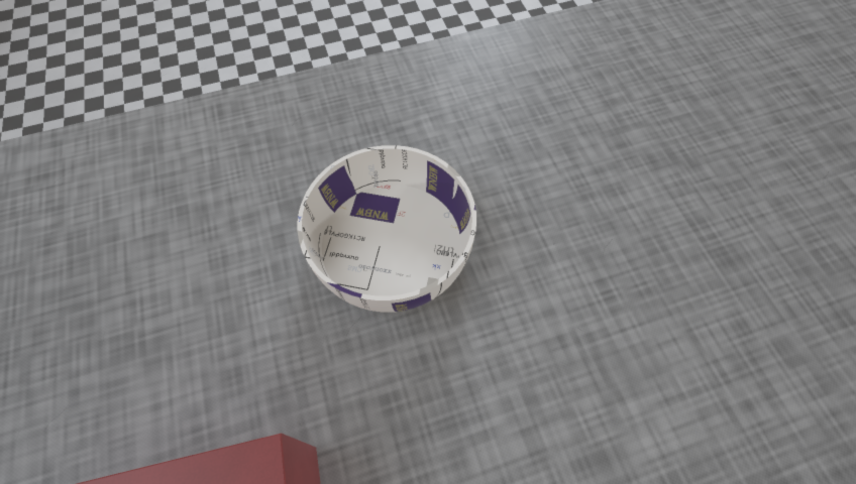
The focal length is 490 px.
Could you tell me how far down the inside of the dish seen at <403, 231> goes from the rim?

roughly 3 cm

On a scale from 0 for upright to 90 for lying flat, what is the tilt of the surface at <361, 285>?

roughly 90 degrees

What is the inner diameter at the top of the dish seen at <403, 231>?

roughly 9 cm

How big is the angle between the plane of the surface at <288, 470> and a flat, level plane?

roughly 88 degrees

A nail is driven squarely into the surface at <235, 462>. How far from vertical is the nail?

roughly 0 degrees

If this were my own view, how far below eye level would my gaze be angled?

roughly 63 degrees

